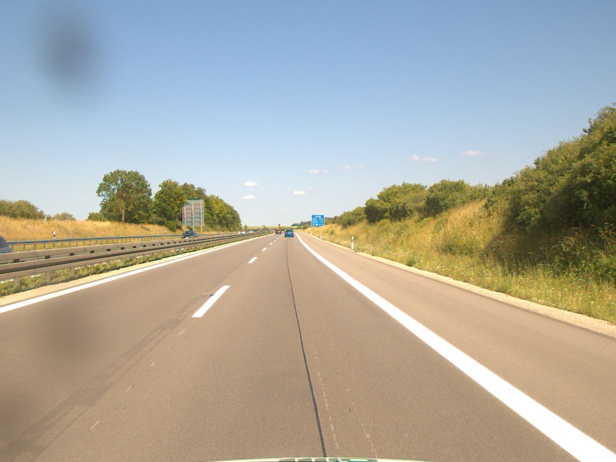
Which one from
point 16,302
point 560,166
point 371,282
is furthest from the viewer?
point 560,166

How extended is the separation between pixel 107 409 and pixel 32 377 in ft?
5.21

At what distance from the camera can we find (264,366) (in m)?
7.13

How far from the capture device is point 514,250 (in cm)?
2327

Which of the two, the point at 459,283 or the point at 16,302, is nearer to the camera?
the point at 16,302

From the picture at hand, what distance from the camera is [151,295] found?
14276 mm

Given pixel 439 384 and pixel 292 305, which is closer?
pixel 439 384

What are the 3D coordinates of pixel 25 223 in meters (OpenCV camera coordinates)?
(-27.87, -0.74, 60.80)

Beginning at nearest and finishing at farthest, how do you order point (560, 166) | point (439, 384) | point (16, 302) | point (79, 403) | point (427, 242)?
1. point (79, 403)
2. point (439, 384)
3. point (16, 302)
4. point (560, 166)
5. point (427, 242)

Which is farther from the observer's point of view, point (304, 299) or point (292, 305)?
point (304, 299)

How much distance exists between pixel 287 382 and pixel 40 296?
31.0 ft

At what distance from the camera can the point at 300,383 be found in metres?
6.33

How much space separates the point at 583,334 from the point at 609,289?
6.06 meters

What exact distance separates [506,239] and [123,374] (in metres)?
19.6

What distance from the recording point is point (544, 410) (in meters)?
5.47

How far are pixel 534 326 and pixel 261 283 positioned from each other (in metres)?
9.47

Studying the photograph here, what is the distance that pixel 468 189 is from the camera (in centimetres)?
5088

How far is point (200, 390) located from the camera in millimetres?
5910

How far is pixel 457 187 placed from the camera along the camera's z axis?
152 ft

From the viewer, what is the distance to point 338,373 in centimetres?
677

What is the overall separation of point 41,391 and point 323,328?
504cm

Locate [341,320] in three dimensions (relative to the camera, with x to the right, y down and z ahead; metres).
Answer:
(0.57, 1.47, 10.73)

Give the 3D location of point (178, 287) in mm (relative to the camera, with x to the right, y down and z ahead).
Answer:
(-3403, 1422, 16269)
